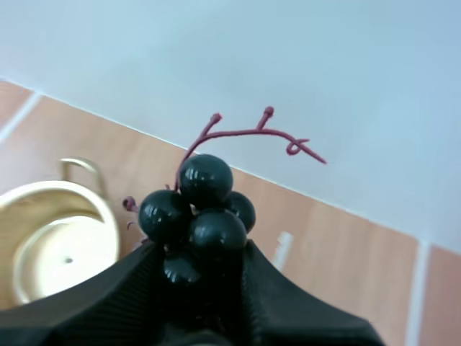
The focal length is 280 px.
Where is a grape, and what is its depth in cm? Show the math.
Position in the image: (205, 187)
Opposite edges: (179, 187), (231, 172)
Apparent size = √((231 − 179)² + (187 − 172)²) = 54 px
Physical size ≈ 2.1 cm
Distance = focal length × physical size ÷ apparent size = 280 × 2.1 ÷ 54 = 10.9 cm
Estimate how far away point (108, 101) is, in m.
0.381
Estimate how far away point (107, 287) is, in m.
0.071
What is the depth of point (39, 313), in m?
0.055
